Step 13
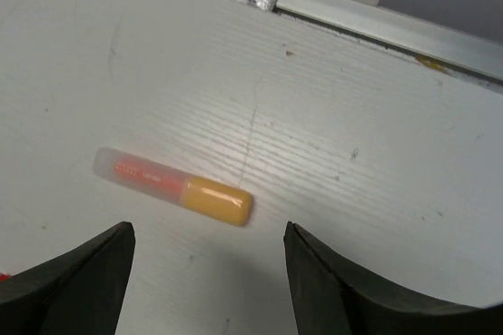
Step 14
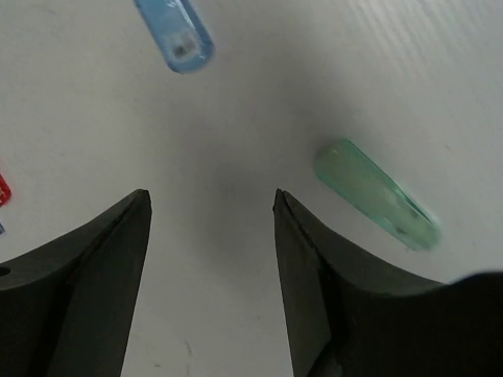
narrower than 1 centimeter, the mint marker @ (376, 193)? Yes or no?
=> no
